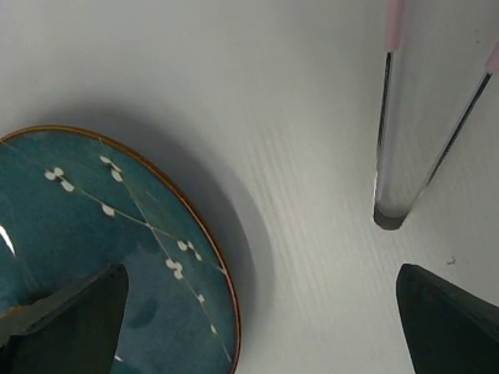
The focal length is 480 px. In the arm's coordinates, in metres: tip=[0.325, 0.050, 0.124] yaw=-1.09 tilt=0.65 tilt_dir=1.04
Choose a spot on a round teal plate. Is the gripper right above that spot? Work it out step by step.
Round teal plate: at (60, 202)
Where the gripper would land: (343, 183)
Offset right in the image ~ -0.182 m
Offset up in the image ~ -0.027 m
Image right, in the arm's axes = (cos(yaw), sin(yaw)) = (cos(-1.09), sin(-1.09)) = (0.462, -0.887)
Image up, in the arm's axes = (-sin(yaw), cos(yaw)) = (0.887, 0.462)
Move = offset right * image right + offset up * image up = -0.182 * (0.462, -0.887) + (-0.027) * (0.887, 0.462) = (-0.108, 0.149) m
Target = tip + move = (0.325, 0.050) + (-0.108, 0.149) = (0.217, 0.199) m
Distance to move = sqrt((-0.108)**2 + 0.149**2) = 0.184 m
Lined up (within 0.02 m)? 0.184 >= 0.02, so no
